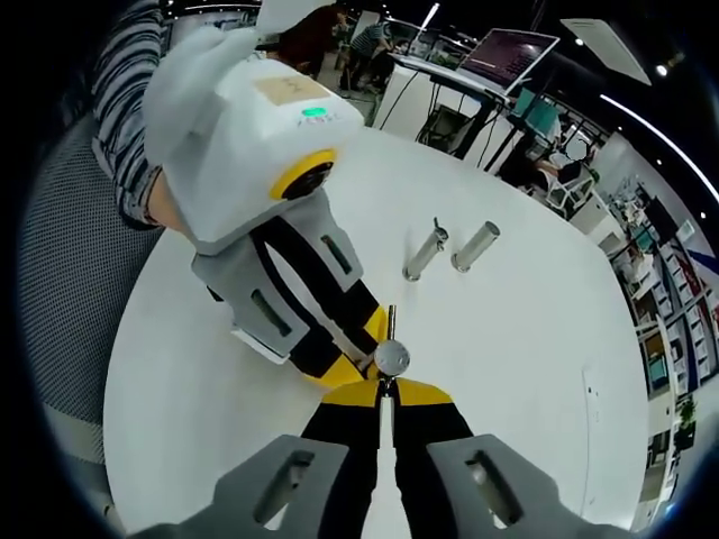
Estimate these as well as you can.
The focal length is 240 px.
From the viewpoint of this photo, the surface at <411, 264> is 21.8 cm away.
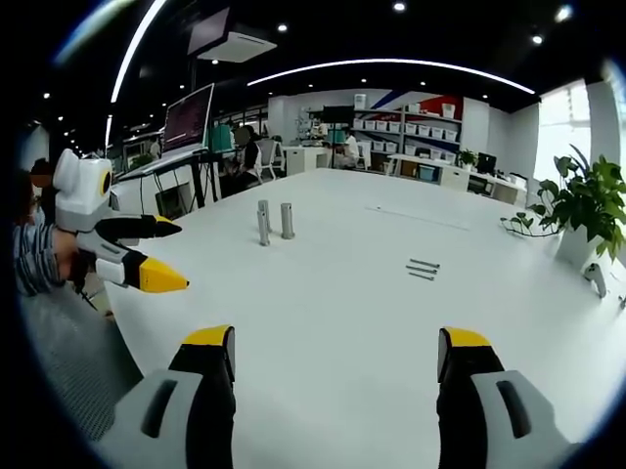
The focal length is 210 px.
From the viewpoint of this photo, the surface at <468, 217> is 52.9 cm away.
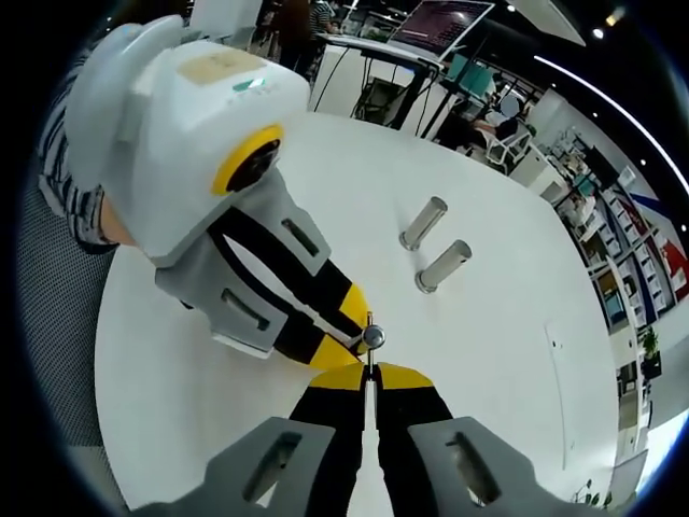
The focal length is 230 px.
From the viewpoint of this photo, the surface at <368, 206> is 26.3 cm away.
